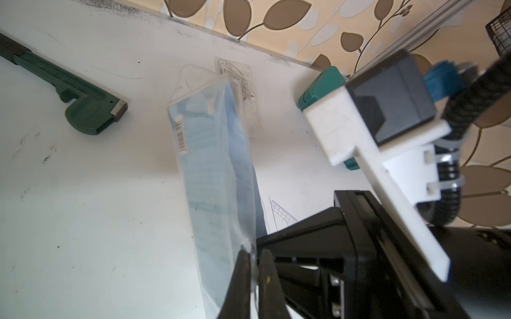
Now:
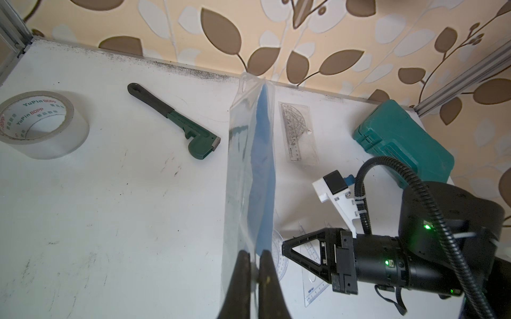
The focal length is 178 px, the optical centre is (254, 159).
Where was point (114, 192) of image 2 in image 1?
out of view
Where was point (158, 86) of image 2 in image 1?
out of view
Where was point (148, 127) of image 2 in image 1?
out of view
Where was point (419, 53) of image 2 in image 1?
[361, 17]
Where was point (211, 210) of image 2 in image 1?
[118, 207]
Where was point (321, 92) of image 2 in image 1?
[265, 52]
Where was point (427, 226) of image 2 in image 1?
moved
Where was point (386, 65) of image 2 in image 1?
[331, 26]
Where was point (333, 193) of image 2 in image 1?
moved
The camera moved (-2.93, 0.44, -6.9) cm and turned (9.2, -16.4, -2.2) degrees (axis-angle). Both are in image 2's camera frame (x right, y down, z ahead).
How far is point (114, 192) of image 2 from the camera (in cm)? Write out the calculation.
Same point in image 1: out of view, so can't triangulate
Depth by eye ≈ 30.0 cm
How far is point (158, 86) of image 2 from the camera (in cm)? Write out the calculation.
Same point in image 1: out of view, so can't triangulate
Depth by eye ≈ 41.2 cm
